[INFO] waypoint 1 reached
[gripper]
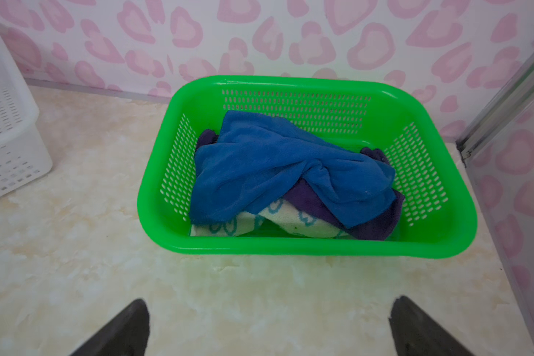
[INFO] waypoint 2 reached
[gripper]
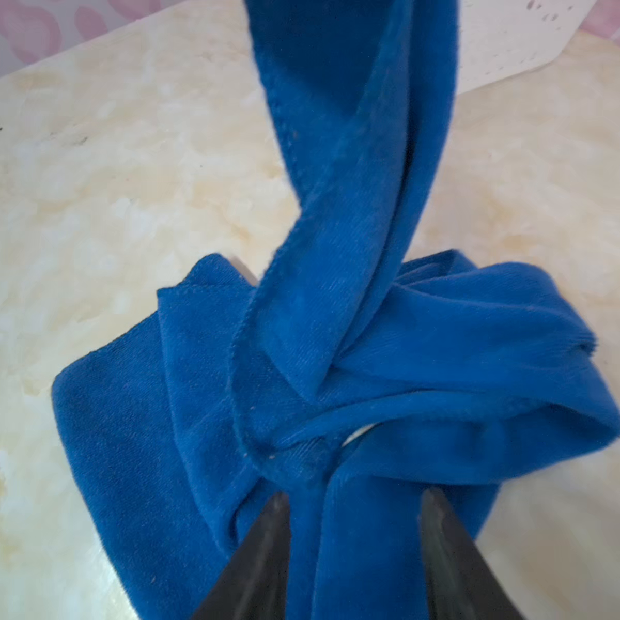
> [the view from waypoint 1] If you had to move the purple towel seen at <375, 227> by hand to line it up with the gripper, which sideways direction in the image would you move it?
left
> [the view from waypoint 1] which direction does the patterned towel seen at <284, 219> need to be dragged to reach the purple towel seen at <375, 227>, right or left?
right
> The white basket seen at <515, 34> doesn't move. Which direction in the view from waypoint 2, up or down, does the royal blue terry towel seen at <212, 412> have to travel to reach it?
up
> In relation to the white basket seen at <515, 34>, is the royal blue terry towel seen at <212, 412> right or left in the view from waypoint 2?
left
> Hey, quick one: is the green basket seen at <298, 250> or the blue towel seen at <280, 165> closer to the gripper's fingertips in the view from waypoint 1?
green basket
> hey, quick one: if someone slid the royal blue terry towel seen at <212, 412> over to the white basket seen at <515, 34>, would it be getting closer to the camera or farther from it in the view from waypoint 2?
farther
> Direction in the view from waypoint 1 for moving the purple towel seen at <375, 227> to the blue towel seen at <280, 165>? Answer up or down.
up
